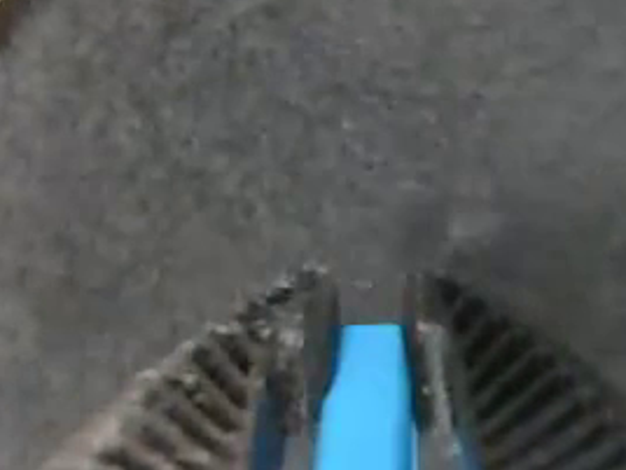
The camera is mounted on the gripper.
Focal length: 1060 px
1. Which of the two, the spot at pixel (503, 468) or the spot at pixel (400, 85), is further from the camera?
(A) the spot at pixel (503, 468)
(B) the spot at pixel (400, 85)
B
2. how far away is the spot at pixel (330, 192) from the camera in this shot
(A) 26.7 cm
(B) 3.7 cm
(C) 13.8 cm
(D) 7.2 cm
C
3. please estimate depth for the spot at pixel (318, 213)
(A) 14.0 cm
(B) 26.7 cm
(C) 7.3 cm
A
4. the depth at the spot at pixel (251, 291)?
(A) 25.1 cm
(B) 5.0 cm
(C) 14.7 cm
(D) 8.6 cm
C
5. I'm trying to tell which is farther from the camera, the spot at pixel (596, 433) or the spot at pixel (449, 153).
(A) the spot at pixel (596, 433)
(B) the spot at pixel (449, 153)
B
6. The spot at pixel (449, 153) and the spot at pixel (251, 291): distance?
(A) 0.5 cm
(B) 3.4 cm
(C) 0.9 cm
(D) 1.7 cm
B
